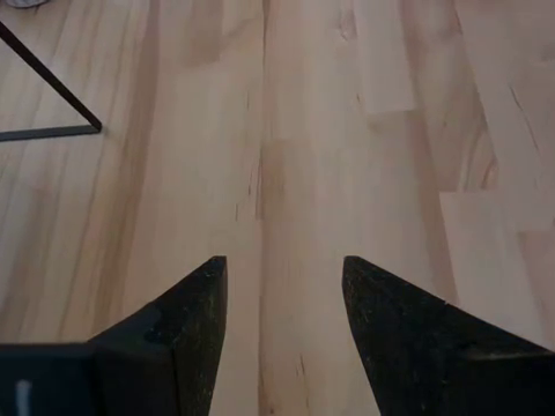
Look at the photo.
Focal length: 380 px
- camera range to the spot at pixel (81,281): 12 inches
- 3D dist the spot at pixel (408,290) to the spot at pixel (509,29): 15 inches
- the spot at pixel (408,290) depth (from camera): 3 inches
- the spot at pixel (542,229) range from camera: 11 inches
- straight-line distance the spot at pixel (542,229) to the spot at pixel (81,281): 14 inches
